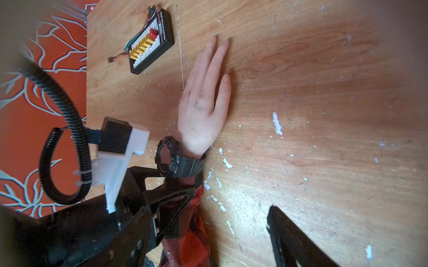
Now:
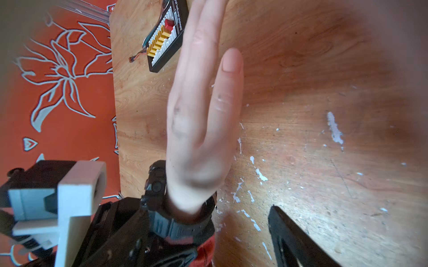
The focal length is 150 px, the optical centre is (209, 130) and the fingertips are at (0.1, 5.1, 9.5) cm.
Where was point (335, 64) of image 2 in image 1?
[277, 79]
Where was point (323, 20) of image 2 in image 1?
[270, 48]
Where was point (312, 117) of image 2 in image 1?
[263, 116]
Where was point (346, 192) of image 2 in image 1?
[284, 170]
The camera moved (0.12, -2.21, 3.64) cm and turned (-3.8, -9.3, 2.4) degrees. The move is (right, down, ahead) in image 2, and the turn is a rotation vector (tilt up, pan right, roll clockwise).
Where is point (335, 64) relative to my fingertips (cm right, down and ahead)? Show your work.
Same point in image 1: (277, 79)
Lens distortion: small
With the camera's turn undone = (277, 79) rotated by (3.8, 9.3, -2.4) degrees = (309, 58)
Parallax in x = 309 - 335 = -26 px
Pixels from centre = 309 - 209 = 100 px
Depth = (focal length * move right - pixels from centre * move ahead) / parallax = (150 * 0.12 - 100 * 3.64) / (-26) = (18 - 364) / (-26) = -346 / (-26) = 13.3 cm
Right of the camera: about 11.2 cm
Down from the camera: about -5.4 cm
From the fingertips = (right, down, depth) - fingertips = (11.2, -5.4, 13.3) - (0.1, 5.1, 9.5) = (11.1, -10.5, 3.8) cm
If I closed now, would that point be between the fingertips? no
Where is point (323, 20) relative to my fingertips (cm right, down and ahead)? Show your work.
Same point in image 1: (270, 48)
Lens distortion: small
With the camera's turn undone = (270, 48) rotated by (3.8, 9.3, -2.4) degrees = (300, 23)
Parallax in x = 300 - 323 = -23 px
Pixels from centre = 300 - 209 = 91 px
Depth = (focal length * move right - pixels from centre * move ahead) / parallax = (150 * 0.12 - 91 * 3.64) / (-23) = (18 - 331.24) / (-23) = -313.24 / (-23) = 13.6 cm
Right of the camera: about 10.4 cm
Down from the camera: about -9.4 cm
From the fingertips = (right, down, depth) - fingertips = (10.4, -9.4, 13.6) - (0.1, 5.1, 9.5) = (10.3, -14.5, 4.1) cm
If I closed now, would that point be between the fingertips? no
